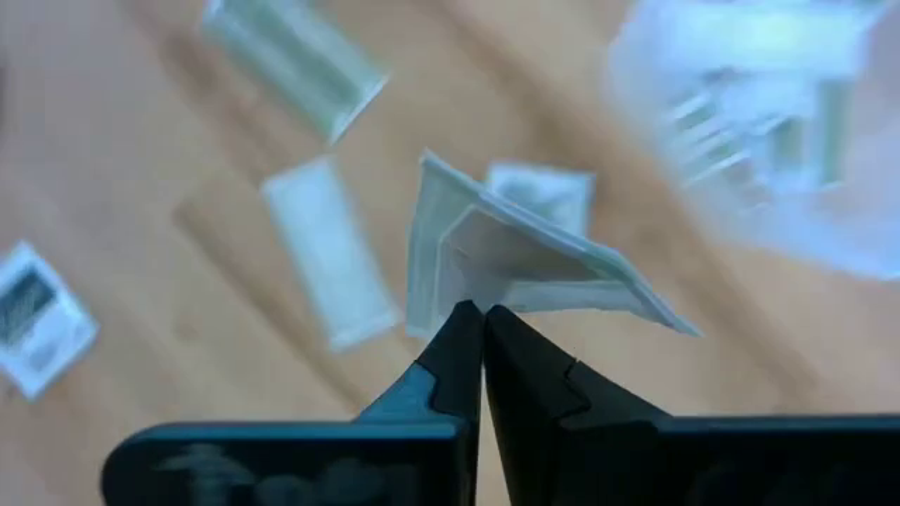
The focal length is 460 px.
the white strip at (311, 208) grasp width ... 1.4in.
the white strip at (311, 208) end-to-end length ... 3.5in.
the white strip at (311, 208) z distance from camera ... 8.8in.
